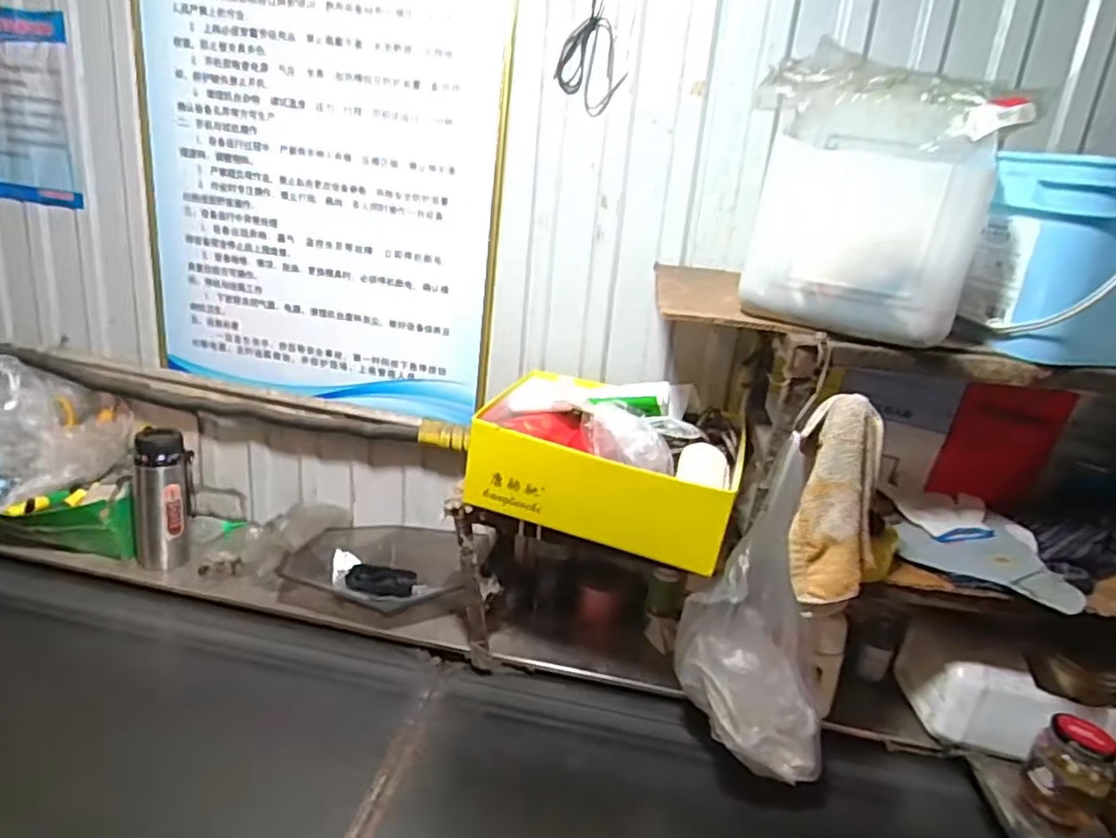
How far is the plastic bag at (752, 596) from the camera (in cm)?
80.3
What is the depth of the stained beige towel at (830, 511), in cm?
74.0
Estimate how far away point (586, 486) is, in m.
0.856
